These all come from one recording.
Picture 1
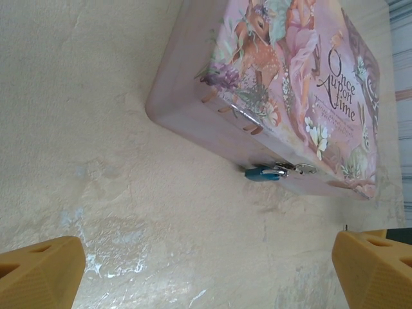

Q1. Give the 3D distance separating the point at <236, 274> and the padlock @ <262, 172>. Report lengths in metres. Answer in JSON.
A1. {"estimate_m": 0.108}

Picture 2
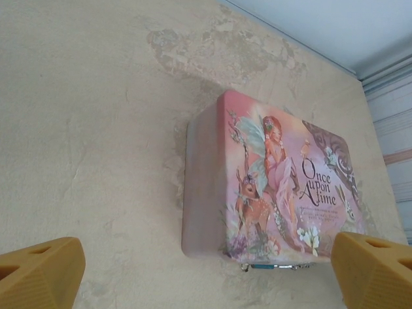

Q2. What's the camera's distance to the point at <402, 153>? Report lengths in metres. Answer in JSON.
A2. {"estimate_m": 0.700}

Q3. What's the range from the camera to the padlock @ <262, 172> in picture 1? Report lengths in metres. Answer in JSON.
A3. {"estimate_m": 0.237}

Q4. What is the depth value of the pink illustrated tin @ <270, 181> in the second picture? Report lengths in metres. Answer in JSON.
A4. {"estimate_m": 0.276}

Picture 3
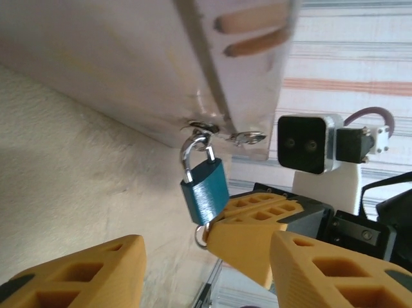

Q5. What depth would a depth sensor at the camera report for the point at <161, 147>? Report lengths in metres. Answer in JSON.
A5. {"estimate_m": 0.208}

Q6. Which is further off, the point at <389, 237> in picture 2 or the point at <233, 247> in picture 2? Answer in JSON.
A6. {"estimate": "point at <389, 237> in picture 2"}

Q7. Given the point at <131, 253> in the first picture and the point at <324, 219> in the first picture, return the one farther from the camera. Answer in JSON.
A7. {"estimate": "point at <324, 219> in the first picture"}

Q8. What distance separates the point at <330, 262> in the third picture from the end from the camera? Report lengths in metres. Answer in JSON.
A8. {"estimate_m": 0.368}

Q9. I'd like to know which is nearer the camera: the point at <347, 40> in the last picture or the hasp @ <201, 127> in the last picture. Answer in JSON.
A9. {"estimate": "hasp @ <201, 127> in the last picture"}

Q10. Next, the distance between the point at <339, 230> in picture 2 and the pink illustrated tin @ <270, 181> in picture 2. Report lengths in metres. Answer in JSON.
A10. {"estimate_m": 0.126}

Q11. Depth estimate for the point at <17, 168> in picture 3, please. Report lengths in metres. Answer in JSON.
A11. {"estimate_m": 0.088}

